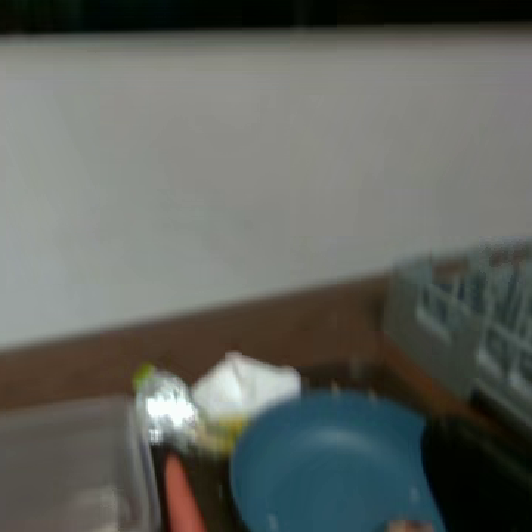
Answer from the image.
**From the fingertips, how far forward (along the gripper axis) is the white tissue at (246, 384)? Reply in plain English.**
13 inches more.

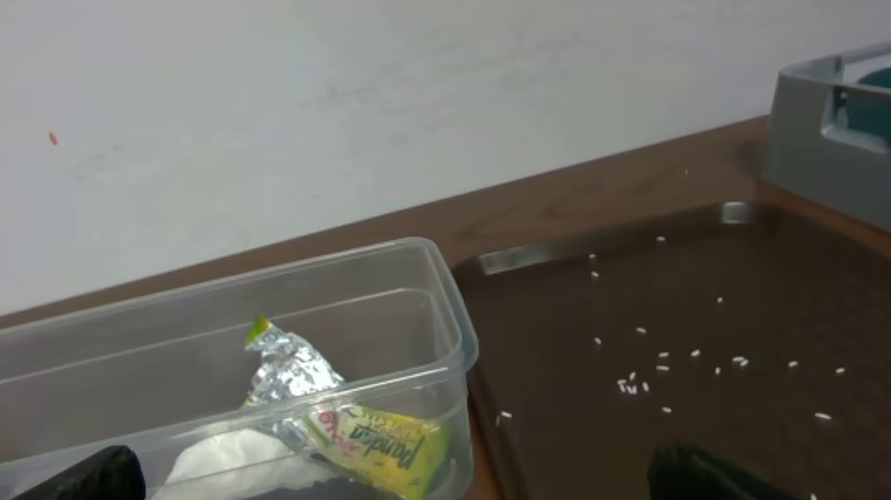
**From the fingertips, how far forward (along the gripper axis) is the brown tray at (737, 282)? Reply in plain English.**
11 inches more.

